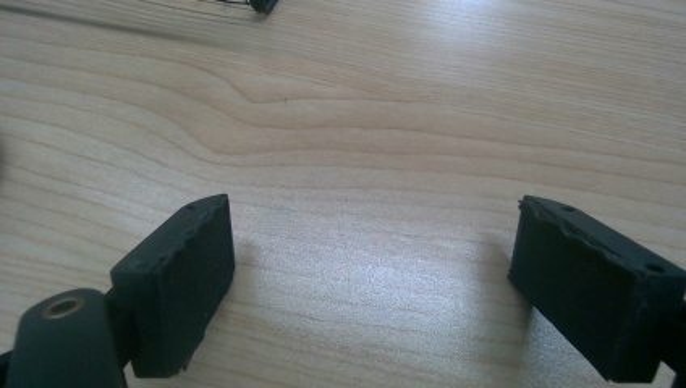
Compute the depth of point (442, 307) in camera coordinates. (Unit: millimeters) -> Roughly 100 mm from the viewpoint.
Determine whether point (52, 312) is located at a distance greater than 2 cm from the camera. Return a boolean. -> True
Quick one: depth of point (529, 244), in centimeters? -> Looks like 8 cm.
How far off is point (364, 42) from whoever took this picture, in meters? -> The depth is 0.15 m.
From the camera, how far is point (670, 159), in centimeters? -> The depth is 12 cm.
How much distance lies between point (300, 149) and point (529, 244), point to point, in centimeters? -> Around 8 cm.
